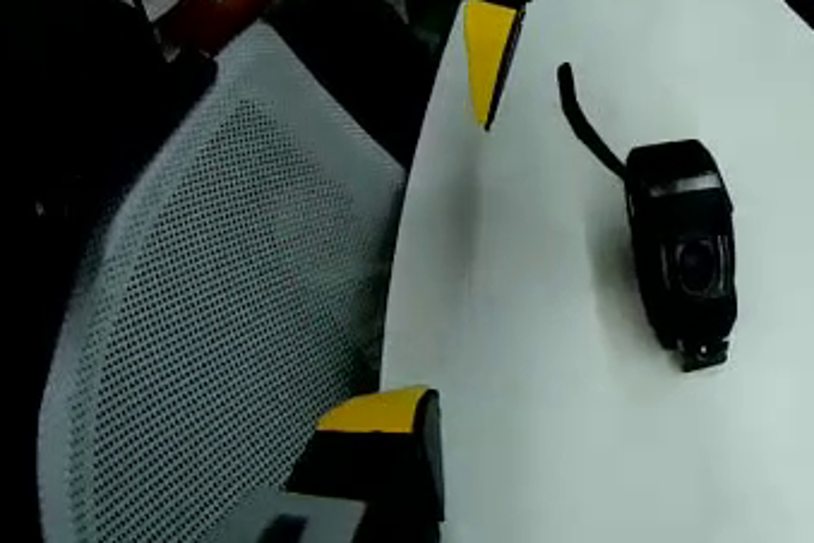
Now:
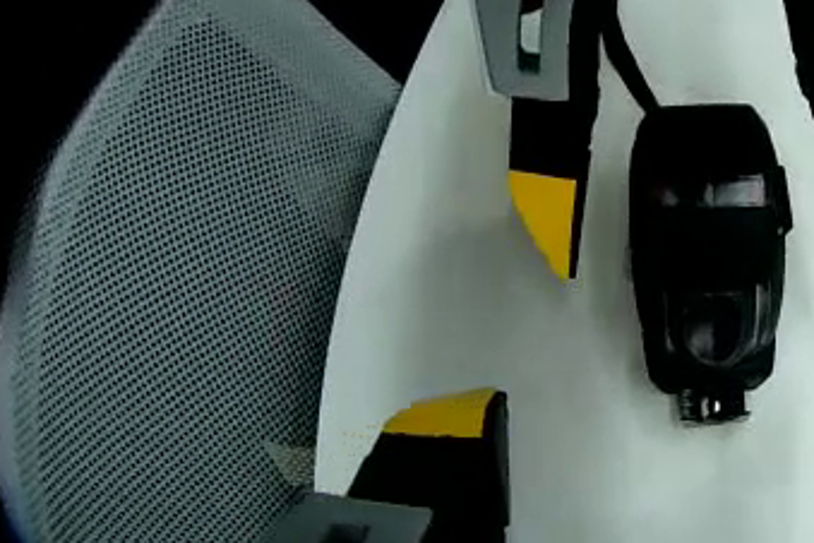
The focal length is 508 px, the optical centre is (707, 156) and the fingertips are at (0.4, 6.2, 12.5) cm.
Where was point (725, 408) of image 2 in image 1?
[709, 353]
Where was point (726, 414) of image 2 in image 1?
[711, 359]
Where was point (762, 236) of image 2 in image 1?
[717, 207]
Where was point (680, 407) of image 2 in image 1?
[678, 360]
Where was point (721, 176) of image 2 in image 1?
[686, 175]
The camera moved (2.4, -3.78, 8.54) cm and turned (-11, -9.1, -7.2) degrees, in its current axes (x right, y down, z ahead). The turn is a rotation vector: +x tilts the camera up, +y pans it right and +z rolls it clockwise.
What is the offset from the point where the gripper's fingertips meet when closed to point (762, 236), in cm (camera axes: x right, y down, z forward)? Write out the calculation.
In image 1: (717, 207)
Lens distortion: small
Without the rotation = (717, 207) rotated by (11, 9.1, 7.2) degrees = (798, 115)
Shift in y = 115 - 236 = -121 px
Pixels from centre = 115 - 156 = -41 px
Depth = (focal length * move down - pixels from centre * move ahead) / shift = (508 * (-3.78) - (-41) * 8.54) / (-121) = (-1920.24 - (-350.14)) / (-121) = -1570.1 / (-121) = 13.0 cm
Right of the camera = (x - centre x) * depth / focal length = (762 - 707) * 13.0 / 508 = 1.4 cm
Down from the camera = (y - centre y) * depth / focal length = (236 - 156) * 13.0 / 508 = 2.0 cm
From the fingertips = (right, down, depth) - fingertips = (1.4, 2.0, 13.0) - (0.4, 6.2, 12.5) = (1.0, -4.2, 0.5) cm
Would closing now pinch that exact spot? no
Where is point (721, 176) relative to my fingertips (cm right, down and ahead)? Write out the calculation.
In image 1: (686, 175)
Lens distortion: small
Without the rotation = (686, 175) rotated by (11, 9.1, 7.2) degrees = (771, 79)
Shift in y = 79 - 176 = -97 px
Pixels from centre = 79 - 156 = -77 px
Depth = (focal length * move down - pixels from centre * move ahead) / shift = (508 * (-3.78) - (-77) * 8.54) / (-97) = (-1920.24 - (-657.58)) / (-97) = -1262.66 / (-97) = 13.0 cm
Right of the camera = (x - centre x) * depth / focal length = (721 - 707) * 13.0 / 508 = 0.4 cm
Down from the camera = (y - centre y) * depth / focal length = (176 - 156) * 13.0 / 508 = 0.5 cm
From the fingertips = (right, down, depth) - fingertips = (0.4, 0.5, 13.0) - (0.4, 6.2, 12.5) = (0.0, -5.7, 0.5) cm
Would closing now pinch that exact spot? no
